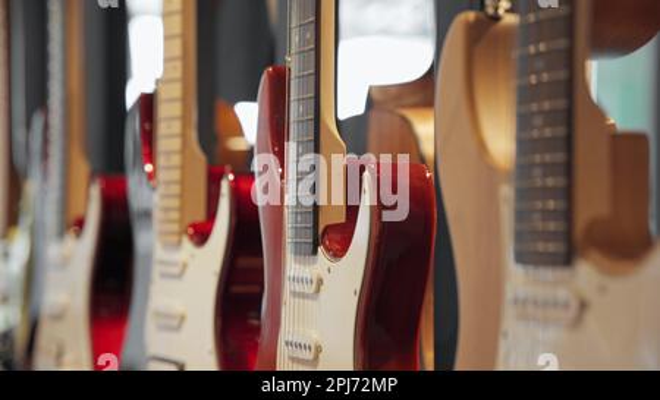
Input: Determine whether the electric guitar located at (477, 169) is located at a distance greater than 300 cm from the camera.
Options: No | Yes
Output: No
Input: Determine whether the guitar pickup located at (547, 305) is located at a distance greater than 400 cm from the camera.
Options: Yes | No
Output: No
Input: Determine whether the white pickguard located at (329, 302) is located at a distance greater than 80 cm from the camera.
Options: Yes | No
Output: Yes
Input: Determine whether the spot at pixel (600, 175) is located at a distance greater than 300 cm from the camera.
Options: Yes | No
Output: No
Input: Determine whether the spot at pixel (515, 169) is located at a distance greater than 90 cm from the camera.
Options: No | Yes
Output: Yes
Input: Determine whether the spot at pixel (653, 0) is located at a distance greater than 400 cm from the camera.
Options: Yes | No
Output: No
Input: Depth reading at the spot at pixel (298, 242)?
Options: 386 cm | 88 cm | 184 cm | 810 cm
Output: 184 cm
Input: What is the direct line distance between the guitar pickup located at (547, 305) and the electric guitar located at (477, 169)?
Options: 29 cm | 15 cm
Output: 15 cm
